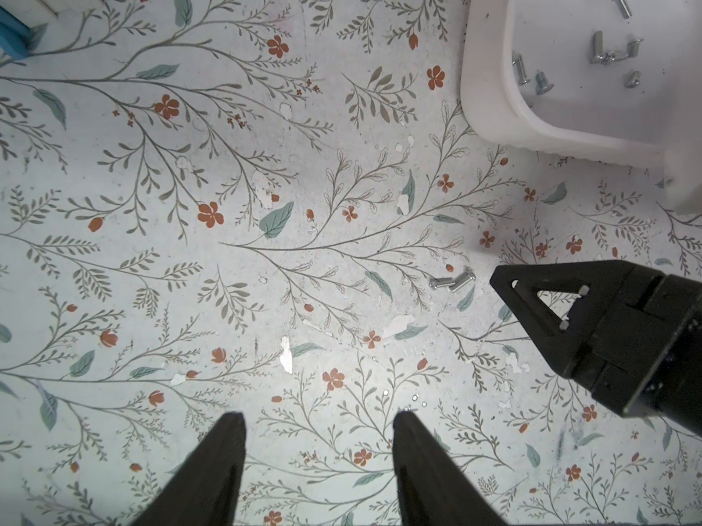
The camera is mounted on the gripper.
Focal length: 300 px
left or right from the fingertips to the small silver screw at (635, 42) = right
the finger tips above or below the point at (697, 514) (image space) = above
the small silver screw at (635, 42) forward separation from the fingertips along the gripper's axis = 237 mm
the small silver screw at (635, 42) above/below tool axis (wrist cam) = up by 129 mm
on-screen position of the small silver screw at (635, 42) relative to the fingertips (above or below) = above
